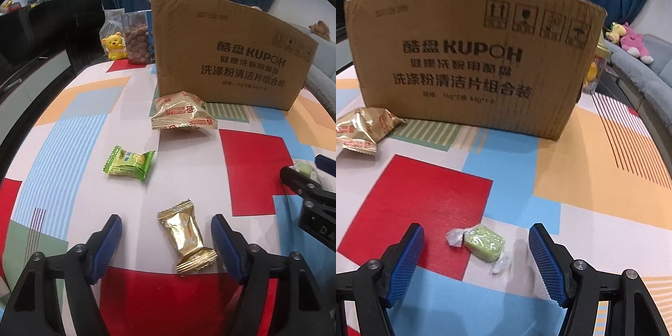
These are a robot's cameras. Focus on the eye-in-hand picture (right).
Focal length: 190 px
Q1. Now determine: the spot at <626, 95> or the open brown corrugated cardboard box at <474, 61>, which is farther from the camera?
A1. spot at <626, 95>

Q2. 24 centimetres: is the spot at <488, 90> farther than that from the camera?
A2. No

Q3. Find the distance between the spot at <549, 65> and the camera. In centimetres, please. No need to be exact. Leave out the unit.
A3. 14

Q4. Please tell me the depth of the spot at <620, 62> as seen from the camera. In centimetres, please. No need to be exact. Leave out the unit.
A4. 121

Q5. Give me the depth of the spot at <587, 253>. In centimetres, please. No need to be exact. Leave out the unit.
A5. 13

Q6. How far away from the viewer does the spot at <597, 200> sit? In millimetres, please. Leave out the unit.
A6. 170

